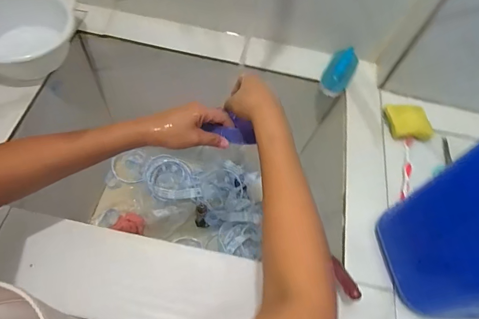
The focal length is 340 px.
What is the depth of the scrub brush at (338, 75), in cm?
70.1
